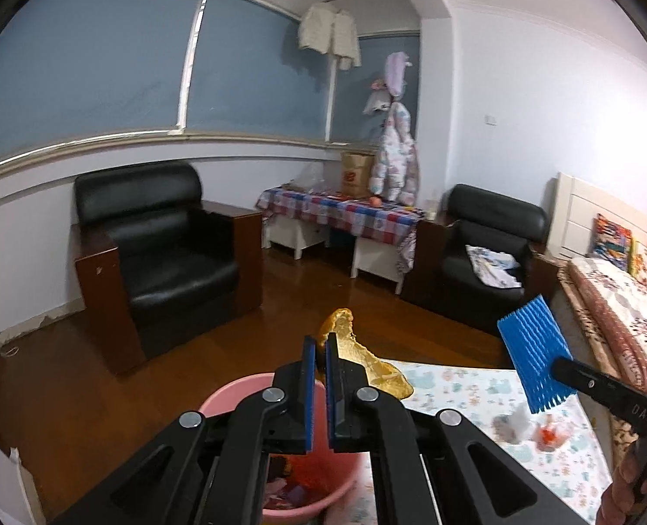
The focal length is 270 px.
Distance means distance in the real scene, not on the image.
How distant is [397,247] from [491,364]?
2.948 ft

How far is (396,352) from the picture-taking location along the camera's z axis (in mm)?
1219

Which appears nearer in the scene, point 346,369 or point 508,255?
point 346,369

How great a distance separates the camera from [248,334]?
1240mm

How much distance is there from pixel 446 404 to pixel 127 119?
6.097 feet

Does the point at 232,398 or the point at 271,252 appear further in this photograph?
the point at 271,252

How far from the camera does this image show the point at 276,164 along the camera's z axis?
219.6cm

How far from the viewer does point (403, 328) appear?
1410 mm

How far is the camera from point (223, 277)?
1.156 metres

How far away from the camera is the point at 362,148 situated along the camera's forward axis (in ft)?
7.787

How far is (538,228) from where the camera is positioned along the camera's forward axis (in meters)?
1.443

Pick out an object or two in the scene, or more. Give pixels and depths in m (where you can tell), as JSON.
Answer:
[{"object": "yellow peel", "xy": [362, 361]}, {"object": "pink basin", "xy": [231, 389], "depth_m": 0.342}]

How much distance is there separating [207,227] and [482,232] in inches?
69.16

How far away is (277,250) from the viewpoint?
2.350m

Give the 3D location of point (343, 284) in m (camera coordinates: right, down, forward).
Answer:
(0.142, 0.152, 1.855)

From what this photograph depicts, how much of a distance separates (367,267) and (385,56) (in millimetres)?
2008

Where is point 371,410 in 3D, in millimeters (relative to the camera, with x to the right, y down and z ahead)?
(15, 44, 70)

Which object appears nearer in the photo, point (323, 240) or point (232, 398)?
point (232, 398)
